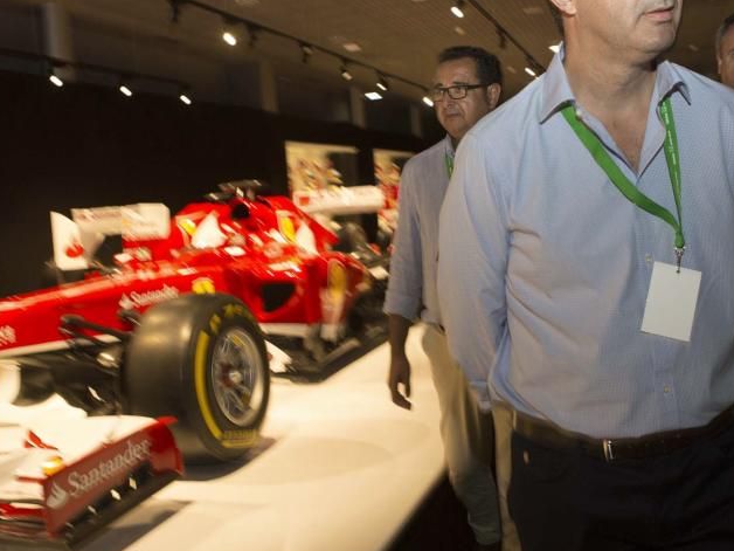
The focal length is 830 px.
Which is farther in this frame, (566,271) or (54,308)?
(54,308)

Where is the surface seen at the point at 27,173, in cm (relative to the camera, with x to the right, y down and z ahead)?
(-319, -95, 767)

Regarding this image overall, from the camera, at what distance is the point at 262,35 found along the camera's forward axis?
1183 centimetres

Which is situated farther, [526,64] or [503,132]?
[526,64]

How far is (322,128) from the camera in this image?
49.2 ft

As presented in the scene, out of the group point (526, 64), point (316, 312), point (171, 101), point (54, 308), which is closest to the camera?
point (54, 308)

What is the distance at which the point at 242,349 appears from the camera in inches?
124

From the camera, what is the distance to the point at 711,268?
4.64ft

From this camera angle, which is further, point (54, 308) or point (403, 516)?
point (54, 308)

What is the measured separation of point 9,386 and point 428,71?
47.0 feet

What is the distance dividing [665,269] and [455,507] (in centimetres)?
186

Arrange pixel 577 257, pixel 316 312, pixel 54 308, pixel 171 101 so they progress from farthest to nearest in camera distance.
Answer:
pixel 171 101 > pixel 316 312 > pixel 54 308 > pixel 577 257

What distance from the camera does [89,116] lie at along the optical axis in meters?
8.60

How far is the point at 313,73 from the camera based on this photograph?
52.4ft

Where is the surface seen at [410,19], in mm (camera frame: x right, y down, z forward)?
(600, -3525, 11425)

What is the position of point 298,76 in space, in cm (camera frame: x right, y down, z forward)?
(-134, -389, 1616)

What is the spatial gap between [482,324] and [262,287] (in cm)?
308

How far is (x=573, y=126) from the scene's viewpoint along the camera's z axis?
4.70 feet

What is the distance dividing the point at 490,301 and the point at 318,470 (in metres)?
1.53

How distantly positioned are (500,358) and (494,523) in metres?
1.42

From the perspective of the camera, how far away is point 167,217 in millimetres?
4711

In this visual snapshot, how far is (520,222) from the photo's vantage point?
56.5 inches

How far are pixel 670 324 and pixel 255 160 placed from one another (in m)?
11.3
